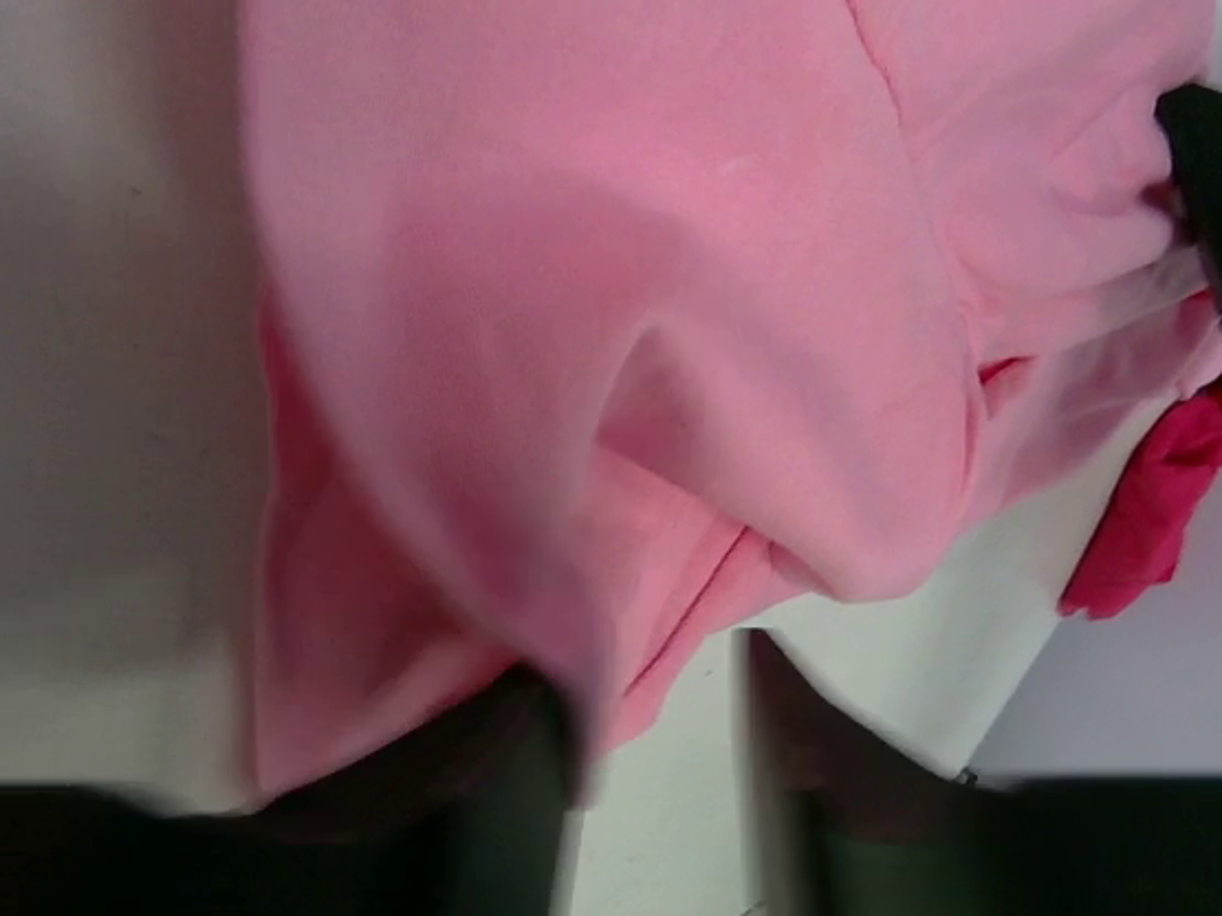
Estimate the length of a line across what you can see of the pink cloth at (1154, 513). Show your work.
Physical span ≈ 18.2 cm
Endpoints: (1090, 616), (1219, 409)
Span in the image = √((1219 - 1090)² + (616 - 409)²) = 244 px
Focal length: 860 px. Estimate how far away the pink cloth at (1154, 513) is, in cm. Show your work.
Depth = focal length × physical span / span in the image = 860 × 18.2 / 244 = 64.1 cm
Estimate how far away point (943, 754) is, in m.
0.690
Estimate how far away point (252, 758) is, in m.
0.156
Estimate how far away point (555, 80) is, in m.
0.115
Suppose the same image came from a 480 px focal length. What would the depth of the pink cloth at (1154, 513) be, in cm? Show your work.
Depth = focal length × physical span / span in the image = 480 × 18.2 / 244 = 35.8 cm
